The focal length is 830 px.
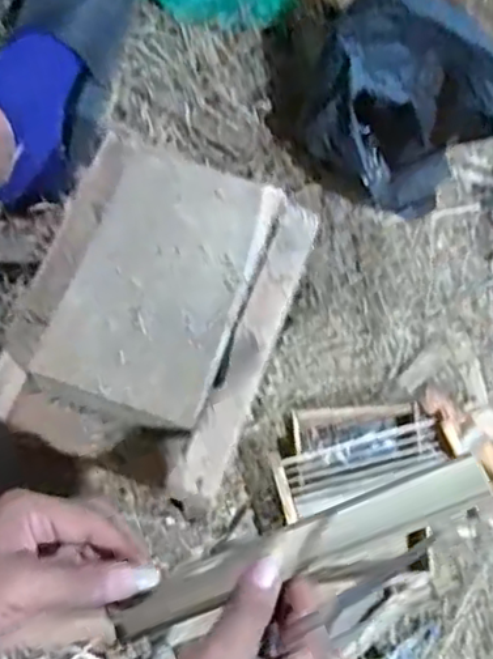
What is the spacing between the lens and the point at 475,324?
2.793 ft

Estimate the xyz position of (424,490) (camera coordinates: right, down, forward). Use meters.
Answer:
(0.092, 0.083, 0.426)

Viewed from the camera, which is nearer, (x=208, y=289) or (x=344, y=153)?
(x=208, y=289)

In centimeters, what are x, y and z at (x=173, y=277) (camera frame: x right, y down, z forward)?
(-5.4, -3.8, 61.2)

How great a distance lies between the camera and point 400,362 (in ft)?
2.674

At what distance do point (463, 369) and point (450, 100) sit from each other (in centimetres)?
26.4

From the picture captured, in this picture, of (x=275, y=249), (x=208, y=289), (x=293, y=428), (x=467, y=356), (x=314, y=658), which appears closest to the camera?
(x=314, y=658)

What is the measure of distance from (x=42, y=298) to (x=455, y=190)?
47.8cm

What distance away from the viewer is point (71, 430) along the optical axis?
0.618 meters

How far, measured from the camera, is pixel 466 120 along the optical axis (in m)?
0.711

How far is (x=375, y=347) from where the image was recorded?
2.666 ft

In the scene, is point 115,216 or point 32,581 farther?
point 115,216

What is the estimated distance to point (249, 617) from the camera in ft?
1.350

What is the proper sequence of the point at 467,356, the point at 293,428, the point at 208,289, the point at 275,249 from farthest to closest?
the point at 467,356 → the point at 293,428 → the point at 275,249 → the point at 208,289

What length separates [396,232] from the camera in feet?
2.831

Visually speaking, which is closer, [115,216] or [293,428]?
[115,216]

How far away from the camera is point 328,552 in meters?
0.435

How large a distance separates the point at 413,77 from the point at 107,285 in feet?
1.071

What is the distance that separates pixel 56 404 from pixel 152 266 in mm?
127

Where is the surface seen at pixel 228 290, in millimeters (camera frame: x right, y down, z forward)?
(-14, -29, 613)

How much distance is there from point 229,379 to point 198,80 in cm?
33.8

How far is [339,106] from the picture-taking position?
725 millimetres

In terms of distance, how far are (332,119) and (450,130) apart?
10.7 centimetres
